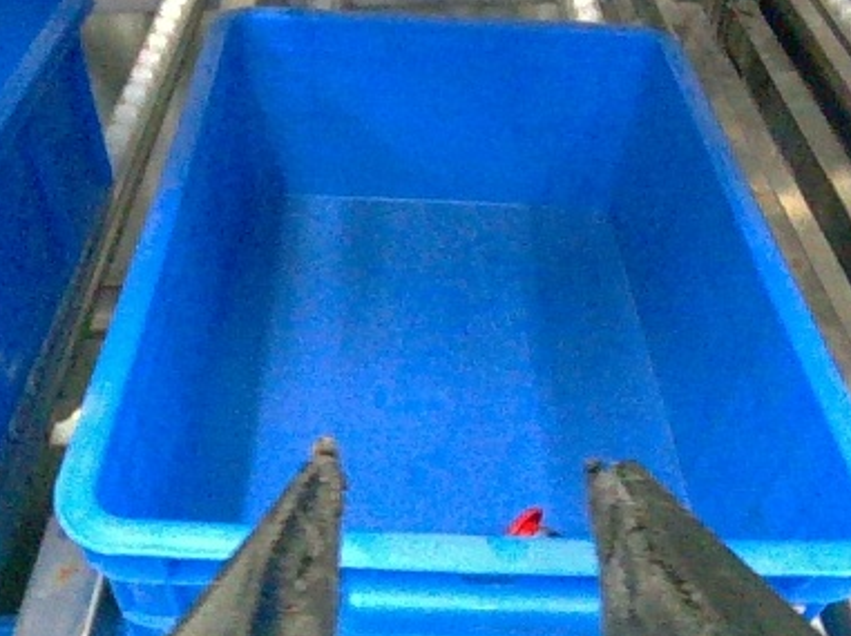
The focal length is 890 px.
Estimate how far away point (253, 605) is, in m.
0.07
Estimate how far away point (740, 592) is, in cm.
7.5
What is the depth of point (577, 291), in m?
0.68
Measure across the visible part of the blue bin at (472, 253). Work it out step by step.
Actual span ≈ 33.7 cm
Opposite edges: (107, 344), (838, 379)
Span in the image = sqrt((838 - 107)^2 + (379 - 344)^2) = 732 px
